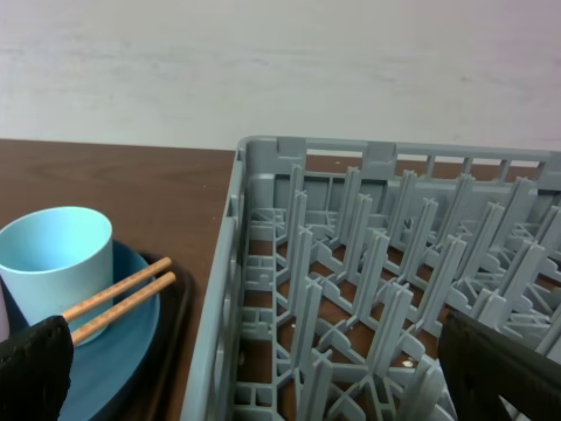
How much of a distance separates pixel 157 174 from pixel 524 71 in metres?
0.534

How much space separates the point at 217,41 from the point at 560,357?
1.649 ft

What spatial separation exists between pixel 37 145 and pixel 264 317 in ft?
1.645

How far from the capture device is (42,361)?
0.258 ft

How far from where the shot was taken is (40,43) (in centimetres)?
52.0

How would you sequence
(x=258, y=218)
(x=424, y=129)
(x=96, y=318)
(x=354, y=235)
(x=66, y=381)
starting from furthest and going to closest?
(x=424, y=129), (x=258, y=218), (x=354, y=235), (x=96, y=318), (x=66, y=381)

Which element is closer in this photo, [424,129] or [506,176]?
[506,176]

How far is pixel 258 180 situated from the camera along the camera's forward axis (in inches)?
16.31

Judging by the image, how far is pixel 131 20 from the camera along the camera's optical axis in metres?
0.508

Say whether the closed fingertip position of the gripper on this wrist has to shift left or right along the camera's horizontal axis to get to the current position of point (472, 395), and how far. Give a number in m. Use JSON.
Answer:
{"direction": "right", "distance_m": 0.051}

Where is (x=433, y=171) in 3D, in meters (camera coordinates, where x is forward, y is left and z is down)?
(0.433, -0.167, -0.043)

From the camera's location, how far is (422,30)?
0.527 metres

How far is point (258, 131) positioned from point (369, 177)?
0.778 ft

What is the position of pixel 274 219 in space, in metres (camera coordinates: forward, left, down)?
(0.417, 0.008, 0.009)

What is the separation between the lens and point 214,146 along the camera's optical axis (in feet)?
1.989

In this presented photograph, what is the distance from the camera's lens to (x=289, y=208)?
37.6 cm

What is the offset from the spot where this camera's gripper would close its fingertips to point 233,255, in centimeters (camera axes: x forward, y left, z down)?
(15.0, 2.2, -0.5)

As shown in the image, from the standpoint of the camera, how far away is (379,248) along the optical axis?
278 mm

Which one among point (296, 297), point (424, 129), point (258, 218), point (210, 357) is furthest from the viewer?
point (424, 129)

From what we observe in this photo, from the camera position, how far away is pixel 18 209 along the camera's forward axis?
0.421 m

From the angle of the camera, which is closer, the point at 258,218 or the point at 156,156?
the point at 258,218

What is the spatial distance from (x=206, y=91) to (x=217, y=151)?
0.094m

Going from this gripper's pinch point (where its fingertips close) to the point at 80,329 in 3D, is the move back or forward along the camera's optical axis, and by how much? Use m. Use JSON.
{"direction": "forward", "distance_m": 0.124}

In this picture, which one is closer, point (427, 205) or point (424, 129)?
point (427, 205)

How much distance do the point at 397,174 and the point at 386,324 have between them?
0.230 m

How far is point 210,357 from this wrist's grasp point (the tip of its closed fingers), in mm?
77

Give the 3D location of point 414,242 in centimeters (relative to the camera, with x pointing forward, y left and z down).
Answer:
(35.4, -12.0, 2.9)
